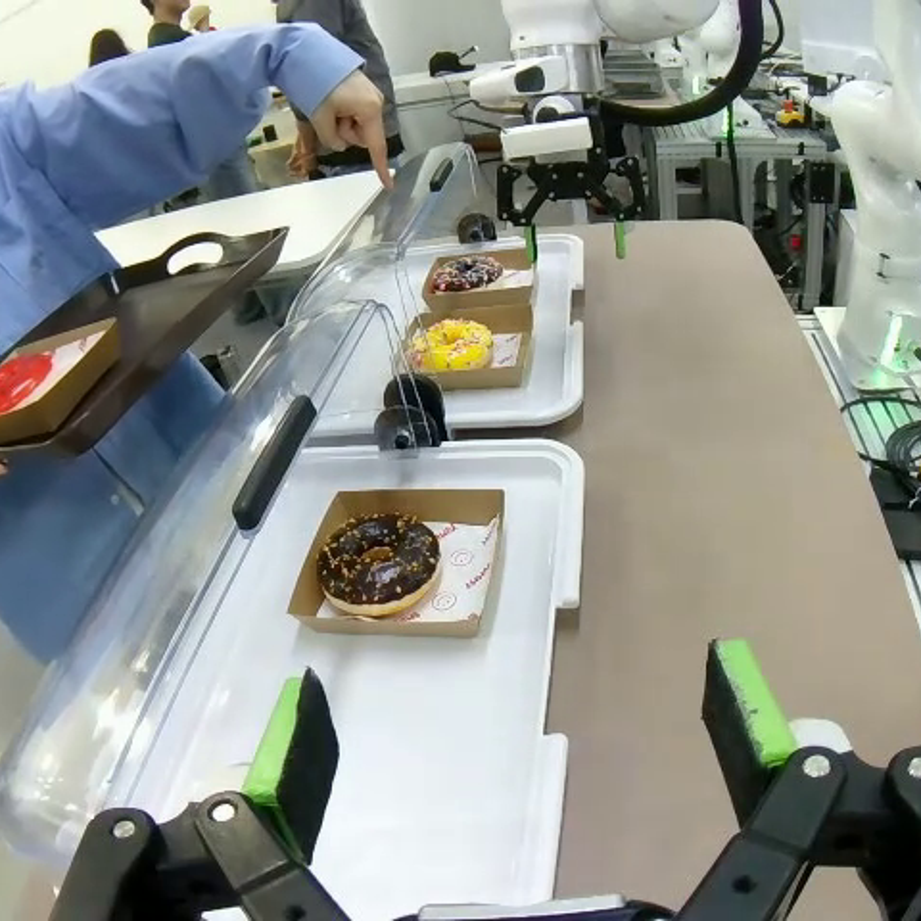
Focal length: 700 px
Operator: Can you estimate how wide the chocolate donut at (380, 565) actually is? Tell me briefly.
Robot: 3.5 inches, roughly.
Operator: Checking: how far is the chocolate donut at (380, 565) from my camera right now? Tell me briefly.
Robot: I'd estimate 20.0 inches.
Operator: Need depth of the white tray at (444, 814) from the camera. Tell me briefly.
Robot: I'd say 14.7 inches.
